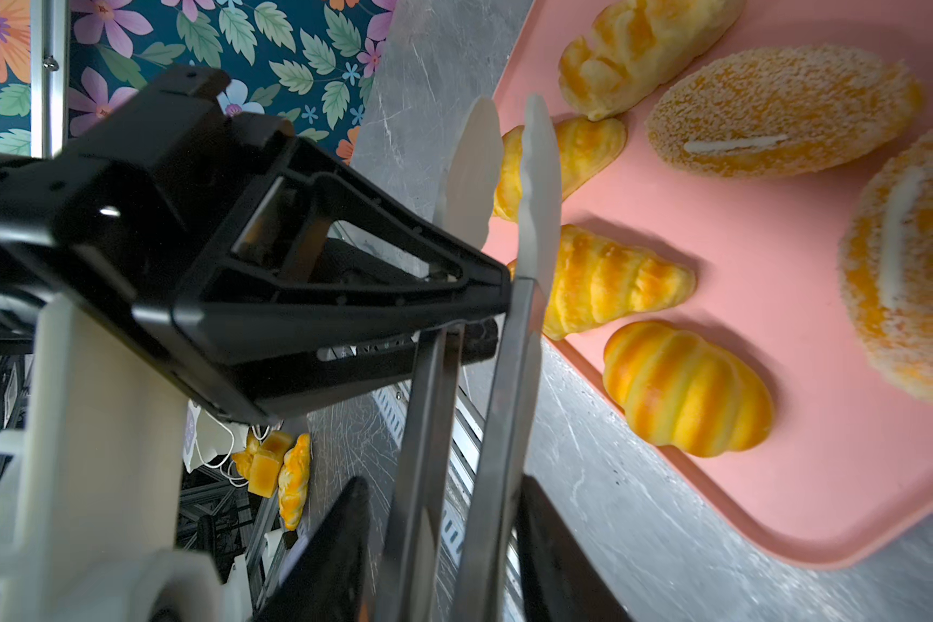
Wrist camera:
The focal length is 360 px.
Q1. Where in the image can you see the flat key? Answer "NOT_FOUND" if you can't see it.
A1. NOT_FOUND

